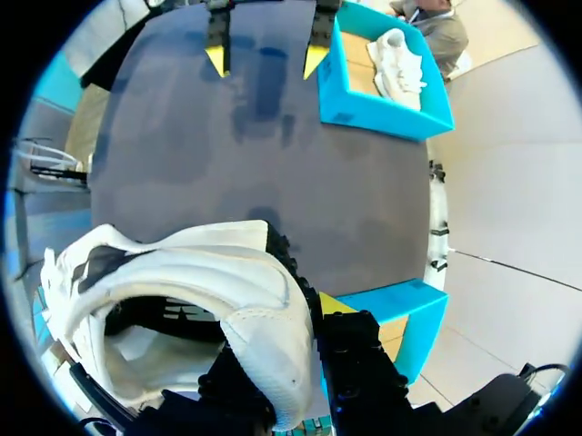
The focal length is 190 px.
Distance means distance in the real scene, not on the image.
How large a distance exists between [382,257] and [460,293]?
1550 mm

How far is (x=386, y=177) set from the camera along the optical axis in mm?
431

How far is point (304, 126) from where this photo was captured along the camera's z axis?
1.238ft

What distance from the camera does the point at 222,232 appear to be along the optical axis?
0.403 feet

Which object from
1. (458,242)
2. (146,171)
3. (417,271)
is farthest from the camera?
(458,242)

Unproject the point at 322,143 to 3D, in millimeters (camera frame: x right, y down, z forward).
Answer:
(40, -173, 390)

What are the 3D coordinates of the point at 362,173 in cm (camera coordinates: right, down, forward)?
(13.5, -11.4, 41.6)

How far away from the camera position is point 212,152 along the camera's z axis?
0.34 meters

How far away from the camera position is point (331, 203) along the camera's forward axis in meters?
0.41

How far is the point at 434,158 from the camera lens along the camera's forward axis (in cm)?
137.2

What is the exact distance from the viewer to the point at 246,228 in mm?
130

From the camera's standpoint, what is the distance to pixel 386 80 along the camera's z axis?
0.35 m

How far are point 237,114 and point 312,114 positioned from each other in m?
0.16

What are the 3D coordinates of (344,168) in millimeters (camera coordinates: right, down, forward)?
(89, -122, 406)

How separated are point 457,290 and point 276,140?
1.90 meters

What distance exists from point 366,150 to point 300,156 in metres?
0.16

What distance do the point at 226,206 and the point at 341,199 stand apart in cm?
24.3

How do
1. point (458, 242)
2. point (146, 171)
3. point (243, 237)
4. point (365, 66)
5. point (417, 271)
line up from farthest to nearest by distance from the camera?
1. point (458, 242)
2. point (417, 271)
3. point (365, 66)
4. point (146, 171)
5. point (243, 237)

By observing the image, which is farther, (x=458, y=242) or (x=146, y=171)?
(x=458, y=242)

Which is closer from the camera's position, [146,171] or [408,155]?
[146,171]

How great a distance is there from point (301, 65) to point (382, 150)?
11.68 inches

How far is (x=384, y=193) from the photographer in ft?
1.42
